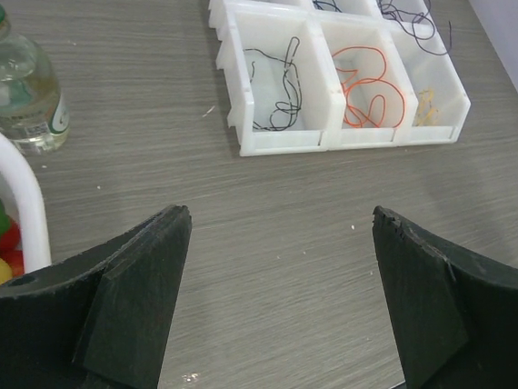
[request] Find the left/right offset of the bottle at (32, 112) relative to the tips of the gripper.
[reply] 208 millimetres left
[request] How far must you still advance to be level with the bottle at (32, 112)?
[reply] approx. 146 millimetres
